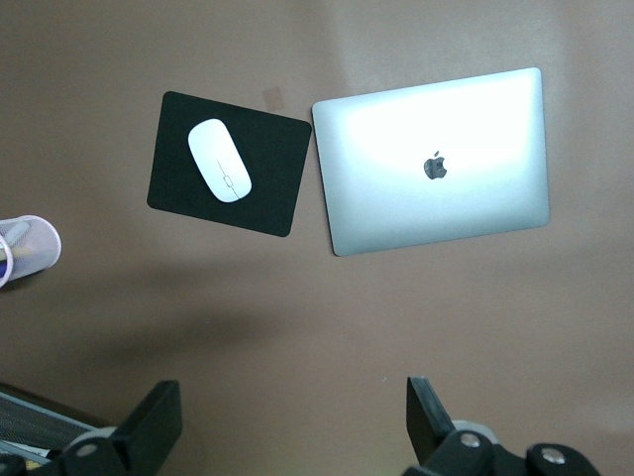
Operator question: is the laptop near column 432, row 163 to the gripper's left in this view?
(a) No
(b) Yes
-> a
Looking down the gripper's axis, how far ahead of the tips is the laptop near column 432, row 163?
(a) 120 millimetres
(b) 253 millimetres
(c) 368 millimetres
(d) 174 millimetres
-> c
